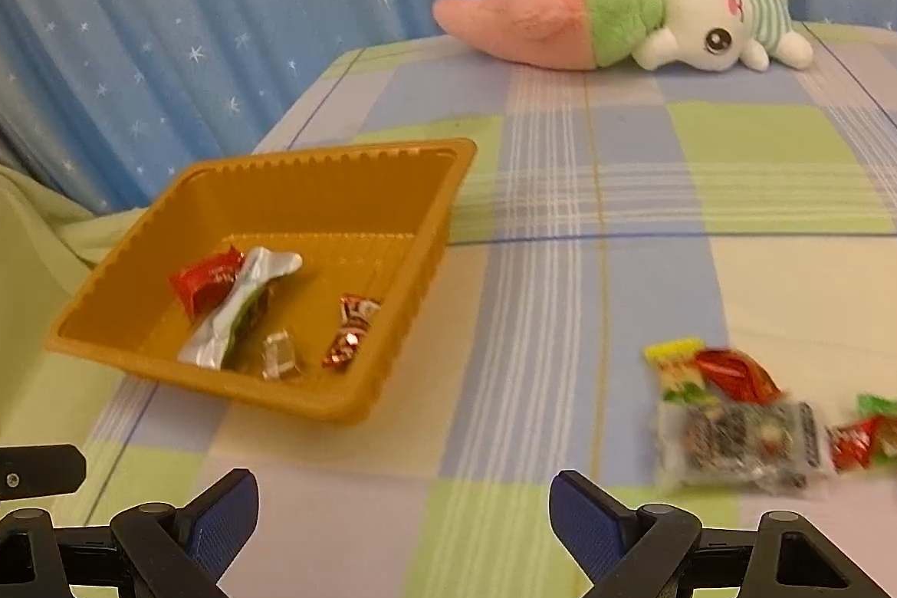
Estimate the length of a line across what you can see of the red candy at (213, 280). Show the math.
Physical size ≈ 5.2 cm
Endpoints: (180, 299), (241, 266)
Size in the image = √((241 - 180)² + (299 - 266)²) = 69 px
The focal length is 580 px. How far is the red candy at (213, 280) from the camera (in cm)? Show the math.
Distance from the camera = focal length × physical size / size in the image = 580 × 5.2 / 69 = 43.7 cm
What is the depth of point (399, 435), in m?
0.308
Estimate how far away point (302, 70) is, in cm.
84.9
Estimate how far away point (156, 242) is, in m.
0.440
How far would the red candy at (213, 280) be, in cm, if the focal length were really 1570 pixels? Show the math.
Distance from the camera = focal length × physical size / size in the image = 1570 × 5.2 / 69 = 118.3 cm
